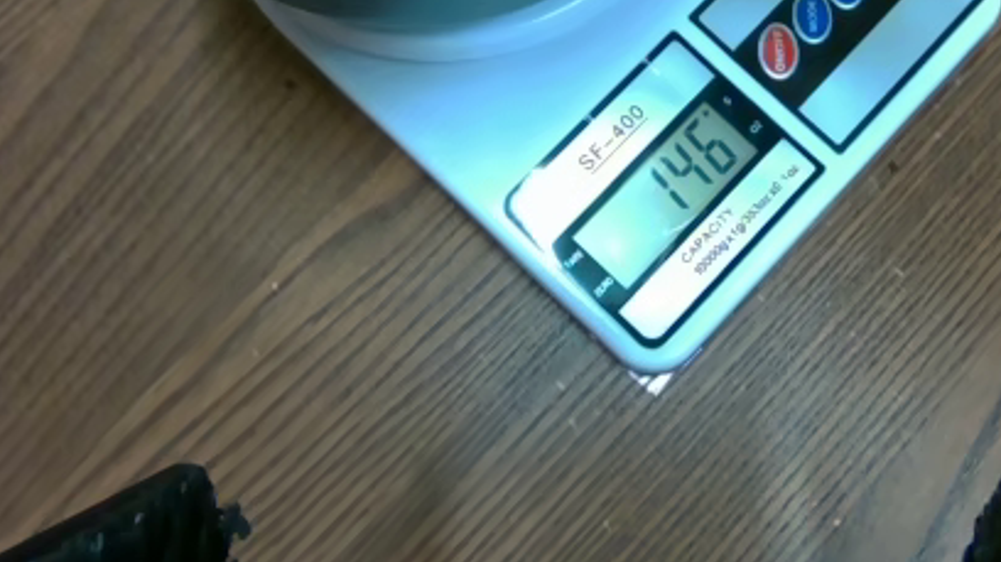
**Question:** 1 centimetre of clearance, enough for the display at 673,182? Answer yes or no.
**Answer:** no

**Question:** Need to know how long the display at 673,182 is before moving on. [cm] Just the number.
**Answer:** 5.1

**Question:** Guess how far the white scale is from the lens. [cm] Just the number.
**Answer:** 21.4

